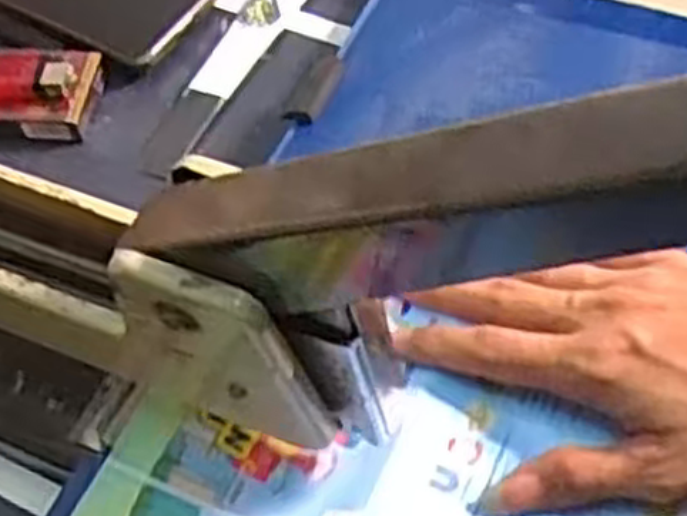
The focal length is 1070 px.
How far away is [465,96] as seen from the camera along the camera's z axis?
0.515 m

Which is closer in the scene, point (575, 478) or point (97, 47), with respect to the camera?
point (575, 478)

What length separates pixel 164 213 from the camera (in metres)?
0.337

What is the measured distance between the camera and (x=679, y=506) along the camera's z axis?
396 millimetres

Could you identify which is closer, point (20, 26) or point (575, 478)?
point (575, 478)

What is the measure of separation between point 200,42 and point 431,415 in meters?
0.273

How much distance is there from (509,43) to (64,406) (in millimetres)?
272

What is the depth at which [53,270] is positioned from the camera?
1.483 feet

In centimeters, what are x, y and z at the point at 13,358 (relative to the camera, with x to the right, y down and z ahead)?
(-14.3, 4.3, 47.9)

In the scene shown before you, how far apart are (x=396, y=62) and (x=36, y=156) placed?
195mm

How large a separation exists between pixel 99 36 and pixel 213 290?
0.307m

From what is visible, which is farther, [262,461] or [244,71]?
[244,71]

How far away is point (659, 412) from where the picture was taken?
1.263 ft

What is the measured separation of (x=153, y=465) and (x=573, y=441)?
0.165 m

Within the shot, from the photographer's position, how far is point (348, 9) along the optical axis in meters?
0.592

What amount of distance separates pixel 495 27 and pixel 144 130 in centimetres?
19.2

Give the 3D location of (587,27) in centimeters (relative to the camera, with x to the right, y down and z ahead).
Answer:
(12.5, -11.8, 53.3)

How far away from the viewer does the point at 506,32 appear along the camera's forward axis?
536mm

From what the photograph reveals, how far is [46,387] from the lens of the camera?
46.5 centimetres

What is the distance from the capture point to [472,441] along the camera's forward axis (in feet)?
1.388

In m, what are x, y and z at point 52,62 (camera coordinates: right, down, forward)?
(-0.154, -0.104, 0.564)
